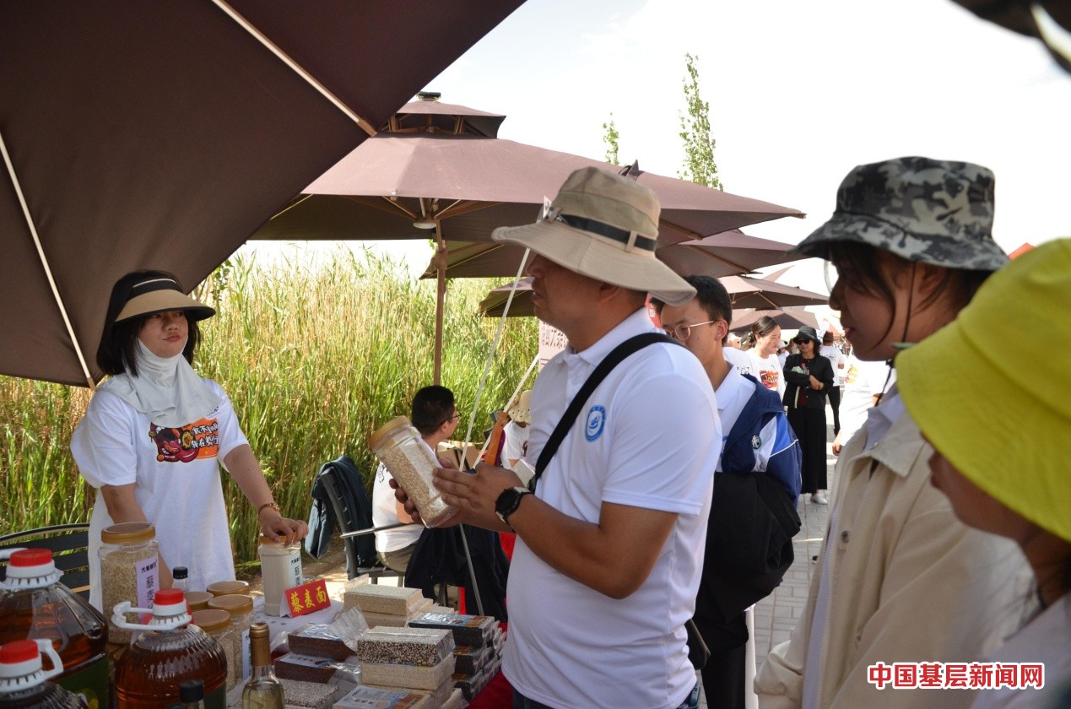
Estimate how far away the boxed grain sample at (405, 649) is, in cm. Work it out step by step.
Endpoints: (356, 644), (454, 649)
Physical size: about 24.1 cm
Size in the image = sqrt((454 - 356)^2 + (649 - 644)^2) = 98 px
Focal length: about 790 px
Depth = focal length * physical size / size in the image = 790 * 24.1 / 98 = 194.3 cm
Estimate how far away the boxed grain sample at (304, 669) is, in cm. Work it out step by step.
Endpoints: (274, 664), (334, 671)
Physical size: about 15.6 cm
Size in the image = sqrt((334 - 274)^2 + (671 - 664)^2) = 60 px
Depth = focal length * physical size / size in the image = 790 * 15.6 / 60 = 205.4 cm
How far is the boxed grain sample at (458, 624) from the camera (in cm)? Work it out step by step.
Endpoints: (408, 624), (495, 632)
Physical size: about 24.7 cm
Size in the image = sqrt((495 - 408)^2 + (632 - 624)^2) = 87 px
Depth = focal length * physical size / size in the image = 790 * 24.7 / 87 = 224.3 cm
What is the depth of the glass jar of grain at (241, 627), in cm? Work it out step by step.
Endpoints: (222, 594), (247, 677)
Physical size: about 22.7 cm
Size in the image = sqrt((247 - 222)^2 + (677 - 594)^2) = 87 px
Depth = focal length * physical size / size in the image = 790 * 22.7 / 87 = 206.1 cm
